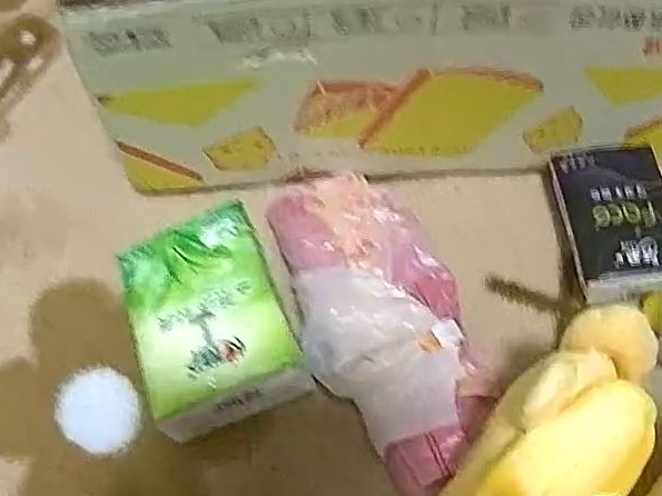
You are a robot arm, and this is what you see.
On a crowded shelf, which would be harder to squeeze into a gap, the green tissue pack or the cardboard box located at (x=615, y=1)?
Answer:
the cardboard box
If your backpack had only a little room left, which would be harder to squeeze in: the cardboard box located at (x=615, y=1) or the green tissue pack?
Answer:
the cardboard box
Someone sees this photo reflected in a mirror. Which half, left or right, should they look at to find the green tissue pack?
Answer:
right
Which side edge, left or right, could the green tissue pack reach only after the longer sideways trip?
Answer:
right
